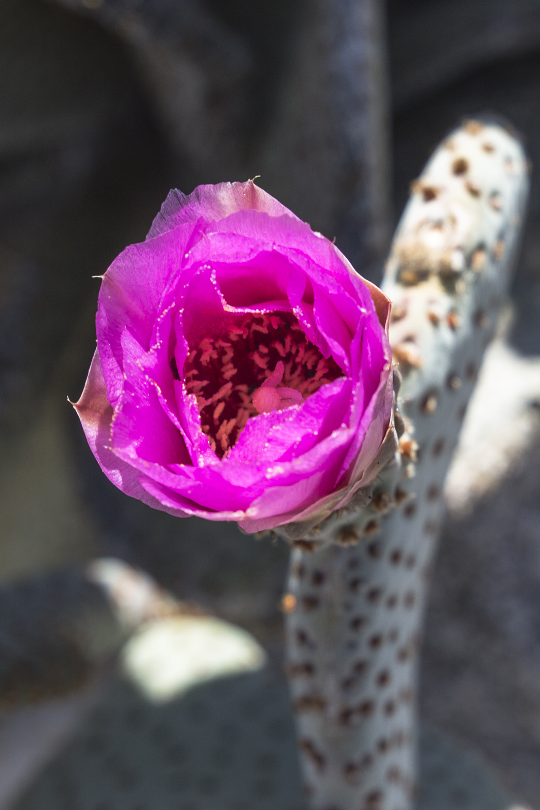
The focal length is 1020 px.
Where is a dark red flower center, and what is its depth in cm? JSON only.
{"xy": [252, 373], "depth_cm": 16.5}
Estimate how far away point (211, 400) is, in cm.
15.8
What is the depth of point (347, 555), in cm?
24.3
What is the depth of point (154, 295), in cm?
15.2
